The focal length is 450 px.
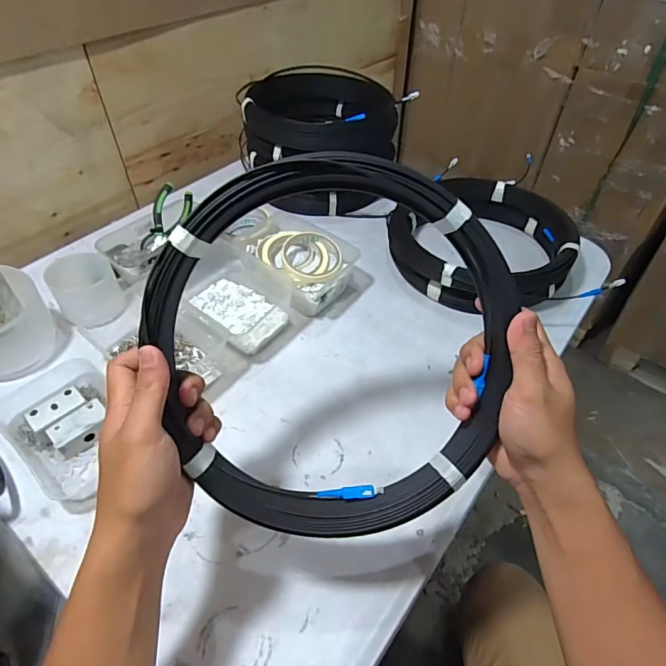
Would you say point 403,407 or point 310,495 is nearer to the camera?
point 310,495

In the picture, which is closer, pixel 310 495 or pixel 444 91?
pixel 310 495

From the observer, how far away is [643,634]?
0.29m

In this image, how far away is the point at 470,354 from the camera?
35.8cm

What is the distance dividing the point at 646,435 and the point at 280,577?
1.33 m

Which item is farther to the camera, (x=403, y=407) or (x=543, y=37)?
(x=543, y=37)

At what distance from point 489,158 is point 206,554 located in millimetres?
1364

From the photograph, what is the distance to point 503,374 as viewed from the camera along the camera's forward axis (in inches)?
13.05

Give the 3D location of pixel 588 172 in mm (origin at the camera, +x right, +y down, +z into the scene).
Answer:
(697, -437, 1227)

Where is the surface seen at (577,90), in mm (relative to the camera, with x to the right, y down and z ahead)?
(621, -615, 1141)

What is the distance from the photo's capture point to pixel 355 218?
0.83 metres

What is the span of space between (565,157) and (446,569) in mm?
1133

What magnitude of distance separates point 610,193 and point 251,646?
133.8cm

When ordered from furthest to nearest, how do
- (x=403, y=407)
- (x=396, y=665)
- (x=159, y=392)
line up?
(x=396, y=665), (x=403, y=407), (x=159, y=392)

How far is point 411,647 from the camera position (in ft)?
3.15

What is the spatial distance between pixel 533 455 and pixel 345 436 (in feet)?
0.85

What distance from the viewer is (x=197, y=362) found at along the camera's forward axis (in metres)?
0.60

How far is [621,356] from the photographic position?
58.30 inches

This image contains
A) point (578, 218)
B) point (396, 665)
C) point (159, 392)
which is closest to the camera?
point (159, 392)

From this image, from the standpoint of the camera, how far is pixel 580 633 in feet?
1.04

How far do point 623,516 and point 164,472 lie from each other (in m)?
1.30

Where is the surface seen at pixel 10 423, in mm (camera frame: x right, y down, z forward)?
(-378, 106, 528)

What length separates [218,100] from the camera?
1003 millimetres
